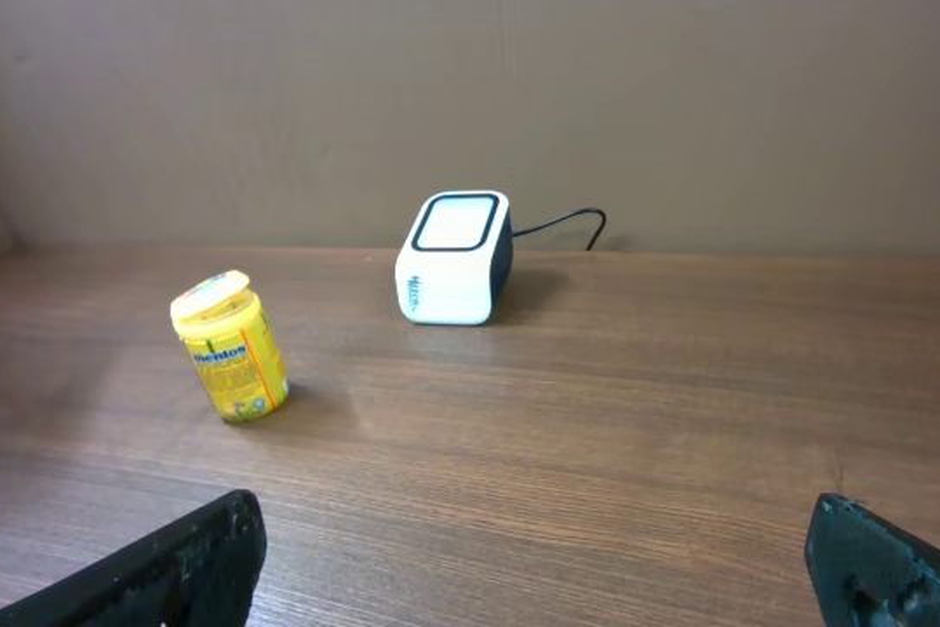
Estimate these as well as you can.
Euclidean distance the scanner near (455, 258) to the yellow container near (232, 349):
19.1 centimetres
the yellow container longest dimension:
10.5 centimetres
closer one (the scanner, the yellow container):
the yellow container
